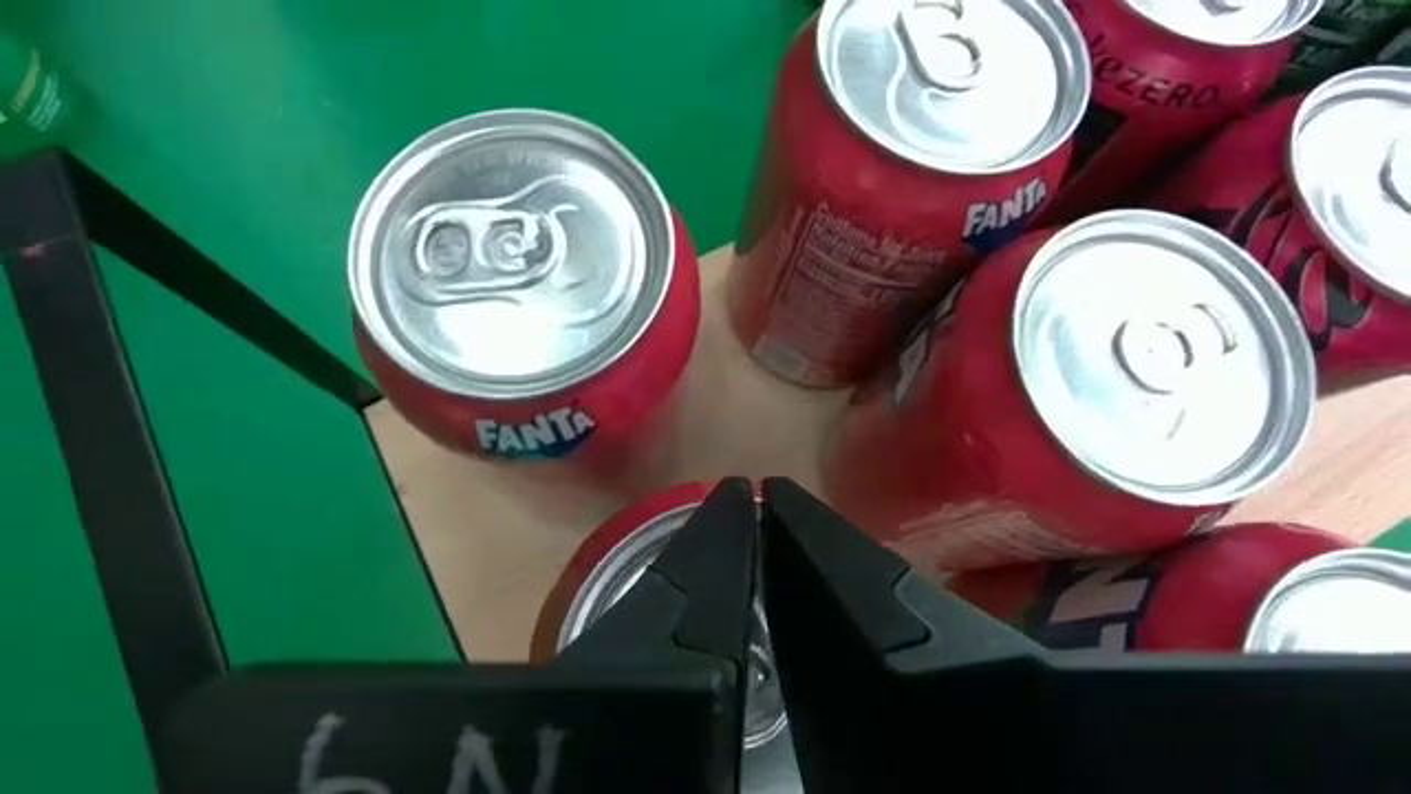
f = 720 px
**Question:** Give your best guess for how wide the red canned beverage seen at column 521, row 256 is.
Options: 5.9 cm | 22.1 cm | 11.5 cm
**Answer:** 5.9 cm

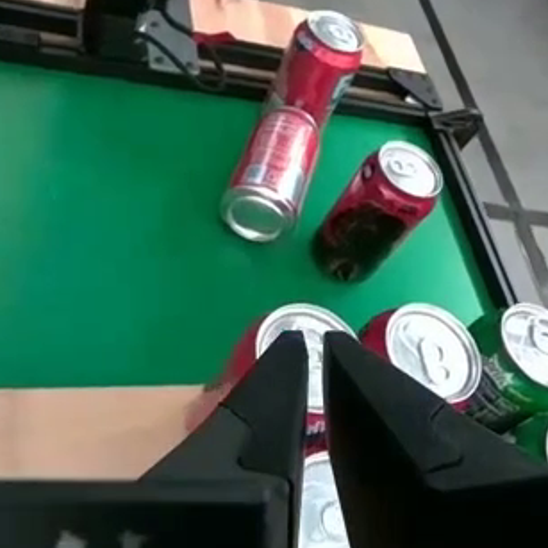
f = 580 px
**Question:** Give your best guess for how wide the red can seen at column 386, row 202 is.
Options: 5.9 cm | 11.6 cm
**Answer:** 5.9 cm

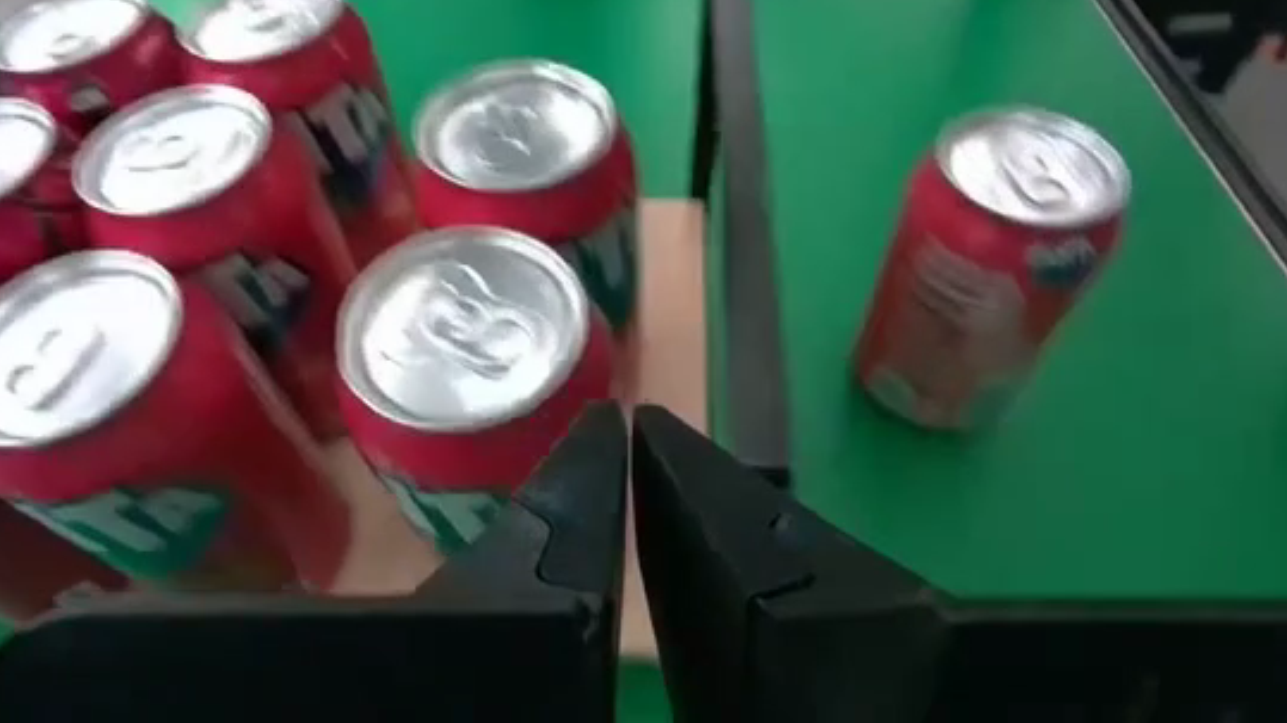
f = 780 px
**Question:** Give your best guess for how wide the red cola can seen at column 1018, row 184 is.
Options: 2.5 cm | 1.6 cm | 6.0 cm | 3.9 cm
**Answer:** 6.0 cm

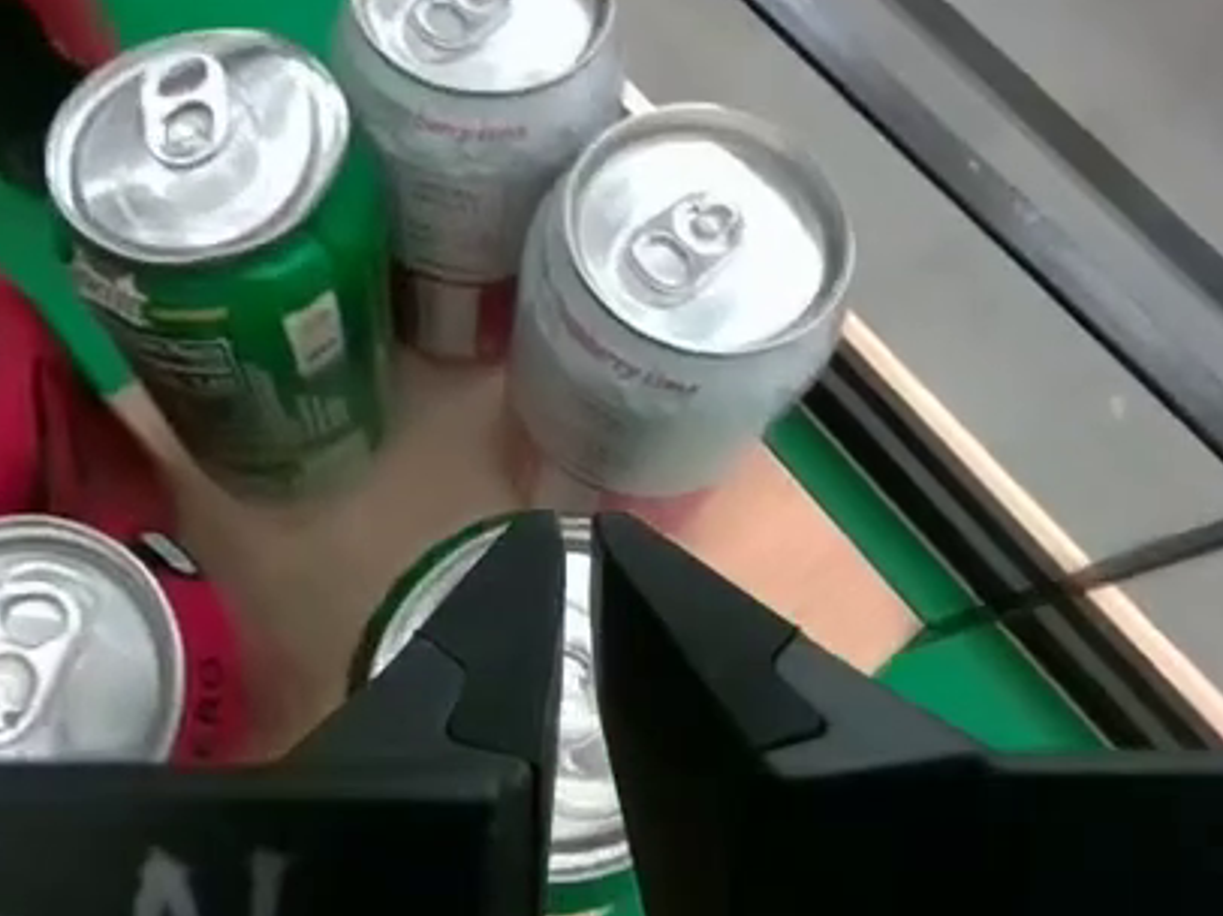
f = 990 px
**Question:** Give your best guess for how wide the green can seen at column 227, row 266 is.
Options: 2.0 cm | 5.7 cm | 2.8 cm | 4.0 cm
**Answer:** 5.7 cm

